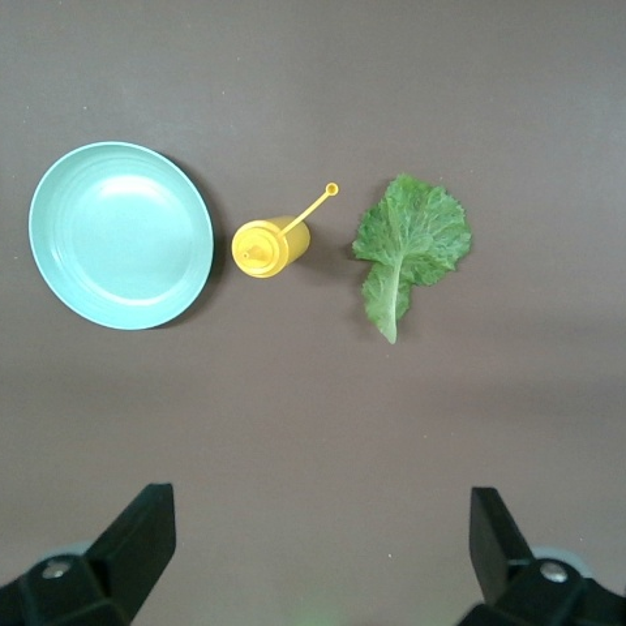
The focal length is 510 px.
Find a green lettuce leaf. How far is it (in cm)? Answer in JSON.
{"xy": [414, 235], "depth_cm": 53.0}
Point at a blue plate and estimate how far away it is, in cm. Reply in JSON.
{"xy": [120, 228], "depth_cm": 55.1}
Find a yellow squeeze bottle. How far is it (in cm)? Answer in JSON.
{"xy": [269, 244], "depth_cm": 40.3}
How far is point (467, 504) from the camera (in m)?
0.620
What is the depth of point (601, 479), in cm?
60.7
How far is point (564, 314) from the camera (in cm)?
56.3
